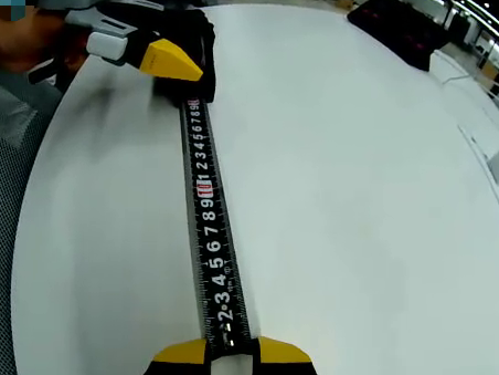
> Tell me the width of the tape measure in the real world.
Around 2.2cm, I'd say.
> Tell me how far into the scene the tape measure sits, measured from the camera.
11.4cm, roughly.
